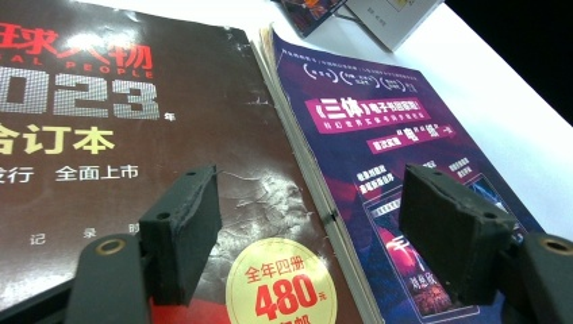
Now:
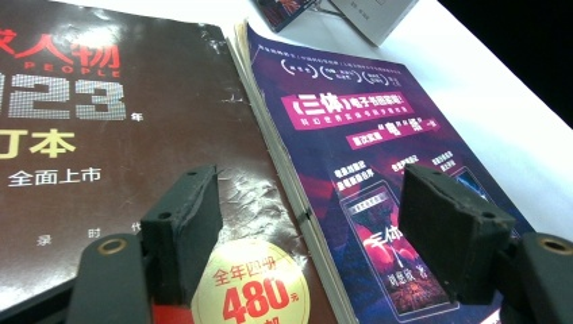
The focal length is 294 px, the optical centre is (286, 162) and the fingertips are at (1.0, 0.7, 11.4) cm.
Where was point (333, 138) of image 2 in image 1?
[355, 142]
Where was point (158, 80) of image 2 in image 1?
[188, 81]
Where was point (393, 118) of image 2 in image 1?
[411, 123]
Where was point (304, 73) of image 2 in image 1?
[325, 78]
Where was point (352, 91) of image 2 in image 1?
[370, 96]
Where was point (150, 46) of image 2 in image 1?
[180, 48]
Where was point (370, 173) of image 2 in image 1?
[391, 177]
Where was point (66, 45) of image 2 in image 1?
[103, 46]
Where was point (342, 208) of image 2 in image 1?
[365, 211]
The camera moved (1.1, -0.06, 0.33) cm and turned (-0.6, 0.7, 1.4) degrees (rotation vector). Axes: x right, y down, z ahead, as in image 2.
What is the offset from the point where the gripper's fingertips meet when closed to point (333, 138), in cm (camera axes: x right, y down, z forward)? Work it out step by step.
Match in image 1: (355, 142)
Lens distortion: small
Without the rotation = (355, 142) rotated by (0.6, -0.7, -1.4) degrees = (351, 137)
Disparity in x = 351 - 333 = 18 px
Pixels from centre = 351 - 286 = 65 px
Depth = (focal length * move right - pixels from centre * move ahead) / disparity = (294 * 1.1 - 65 * 0.33) / 18 = (323.4 - 21.45) / 18 = 301.95 / 18 = 16.8 cm
Right of the camera = (x - centre x) * depth / focal length = (333 - 286) * 16.8 / 294 = 2.7 cm
Down from the camera = (y - centre y) * depth / focal length = (138 - 162) * 16.8 / 294 = -1.4 cm
From the fingertips = (right, down, depth) - fingertips = (2.7, -1.4, 16.8) - (1.0, 0.7, 11.4) = (1.7, -2.1, 5.4) cm
If I closed now, would that point be between the fingertips? no
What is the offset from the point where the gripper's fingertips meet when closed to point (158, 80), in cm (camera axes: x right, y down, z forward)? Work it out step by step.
Match in image 1: (188, 81)
Lens distortion: small
Without the rotation = (188, 81) rotated by (0.6, -0.7, -1.4) degrees = (182, 80)
Disparity in x = 182 - 158 = 24 px
Pixels from centre = 182 - 286 = -104 px
Depth = (focal length * move right - pixels from centre * move ahead) / disparity = (294 * 1.1 - (-104) * 0.33) / 24 = (323.4 - (-34.32)) / 24 = 357.72 / 24 = 14.9 cm
Right of the camera = (x - centre x) * depth / focal length = (158 - 286) * 14.9 / 294 = -6.5 cm
Down from the camera = (y - centre y) * depth / focal length = (80 - 162) * 14.9 / 294 = -4.2 cm
From the fingertips = (right, down, depth) - fingertips = (-6.5, -4.2, 14.9) - (1.0, 0.7, 11.4) = (-7.5, -4.9, 3.5) cm
If I closed now, would that point be between the fingertips? no
